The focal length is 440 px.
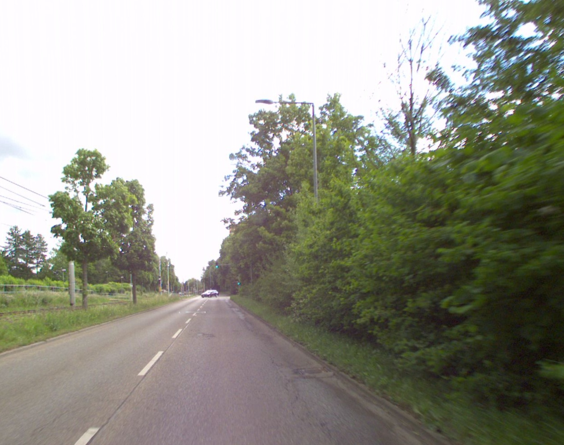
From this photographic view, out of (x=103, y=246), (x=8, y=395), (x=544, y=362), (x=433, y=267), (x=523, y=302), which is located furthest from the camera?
(x=103, y=246)

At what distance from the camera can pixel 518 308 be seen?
4.28m

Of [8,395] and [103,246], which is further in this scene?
[103,246]

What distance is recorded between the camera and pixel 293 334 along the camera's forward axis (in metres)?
12.2

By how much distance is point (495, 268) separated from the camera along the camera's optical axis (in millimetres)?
3697

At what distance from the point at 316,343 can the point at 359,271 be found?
3190 millimetres

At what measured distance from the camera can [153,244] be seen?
108 ft

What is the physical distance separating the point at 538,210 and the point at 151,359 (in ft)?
24.9

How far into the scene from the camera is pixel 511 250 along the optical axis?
364cm

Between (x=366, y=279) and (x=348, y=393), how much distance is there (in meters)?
2.22

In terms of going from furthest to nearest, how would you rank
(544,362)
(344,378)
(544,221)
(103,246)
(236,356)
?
(103,246) > (236,356) > (344,378) > (544,221) > (544,362)

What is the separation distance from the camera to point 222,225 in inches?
1198

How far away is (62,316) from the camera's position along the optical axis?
15009mm

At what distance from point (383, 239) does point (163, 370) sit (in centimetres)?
474

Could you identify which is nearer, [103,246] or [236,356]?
[236,356]

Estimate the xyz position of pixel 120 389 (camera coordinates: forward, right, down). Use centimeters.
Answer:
(613, -249, 253)

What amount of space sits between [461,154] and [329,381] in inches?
153

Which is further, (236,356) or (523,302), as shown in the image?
(236,356)

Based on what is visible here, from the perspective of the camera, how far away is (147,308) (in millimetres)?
32548

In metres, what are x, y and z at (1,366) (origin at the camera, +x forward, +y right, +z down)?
(7.82, -5.74, 2.87)

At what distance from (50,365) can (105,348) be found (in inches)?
102

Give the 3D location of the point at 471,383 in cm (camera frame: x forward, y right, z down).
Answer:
(468, 191, 166)

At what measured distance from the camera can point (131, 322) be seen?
19.6 metres
